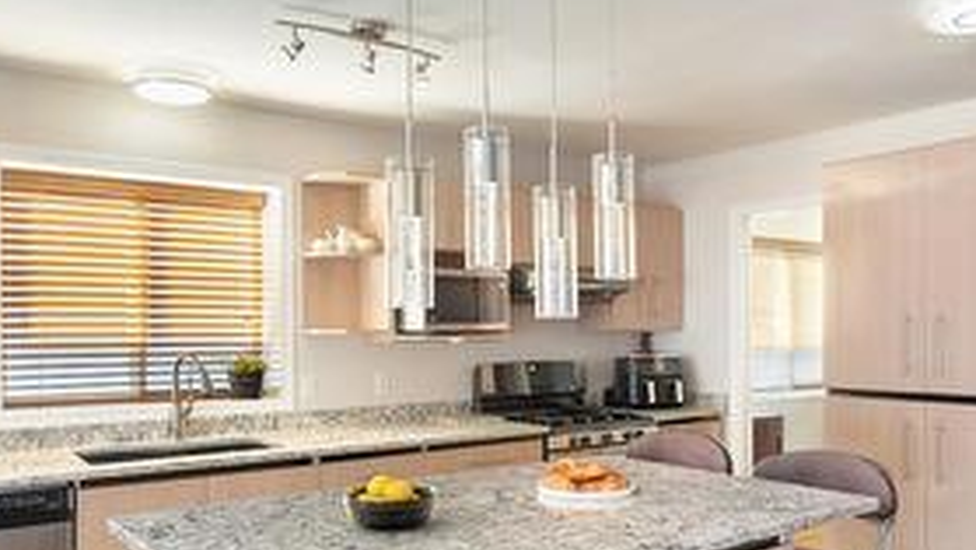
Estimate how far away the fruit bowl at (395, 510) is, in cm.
191.2
